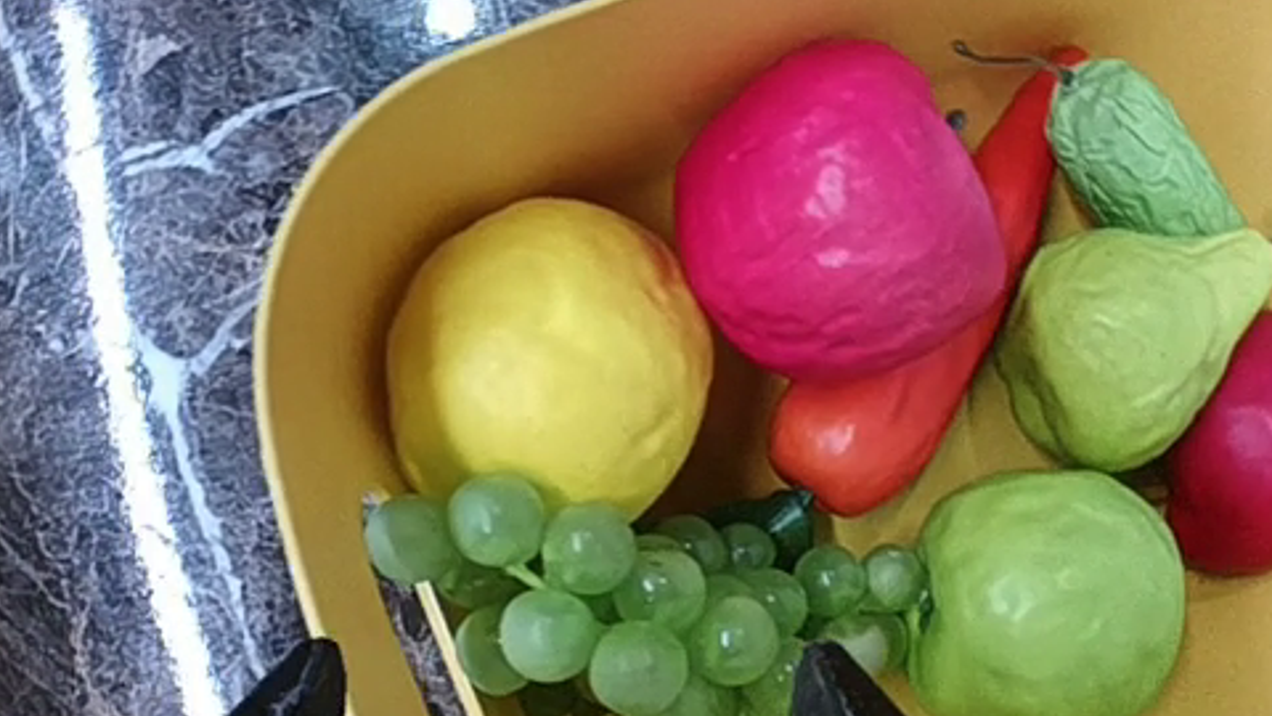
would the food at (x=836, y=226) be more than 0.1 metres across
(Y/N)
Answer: N.
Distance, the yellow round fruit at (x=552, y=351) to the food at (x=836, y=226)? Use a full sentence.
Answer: Measured in 3D, the distance from the yellow round fruit at (x=552, y=351) to the food at (x=836, y=226) is 0.060 metres.
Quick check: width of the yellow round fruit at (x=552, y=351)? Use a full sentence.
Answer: The yellow round fruit at (x=552, y=351) is roughly 0.067 metres across.
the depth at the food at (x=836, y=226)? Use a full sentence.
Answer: The scene depth at the food at (x=836, y=226) is 0.170 metres.
